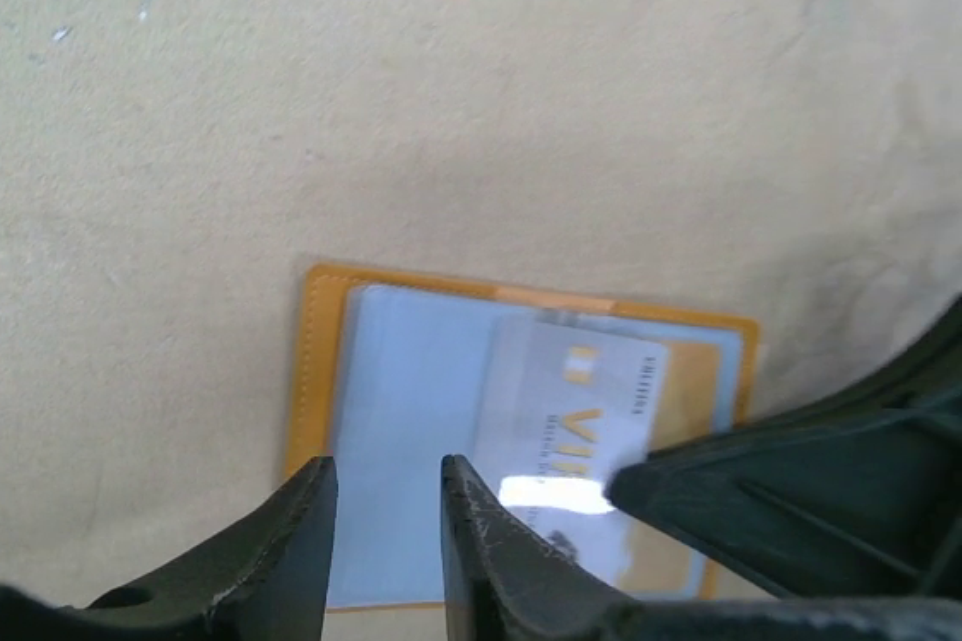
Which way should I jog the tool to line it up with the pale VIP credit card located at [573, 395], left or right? Right
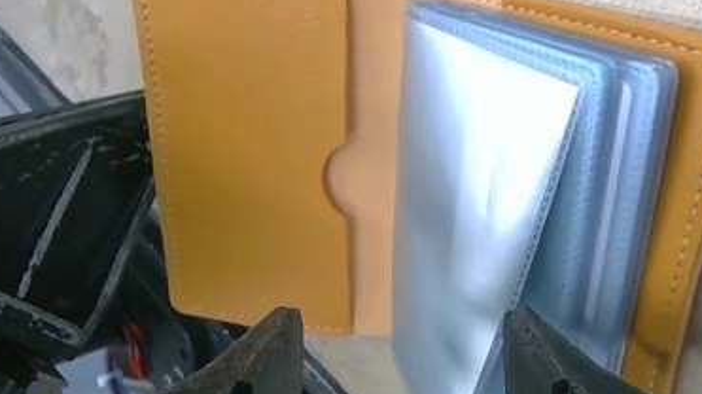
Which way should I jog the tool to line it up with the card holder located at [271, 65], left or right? Left
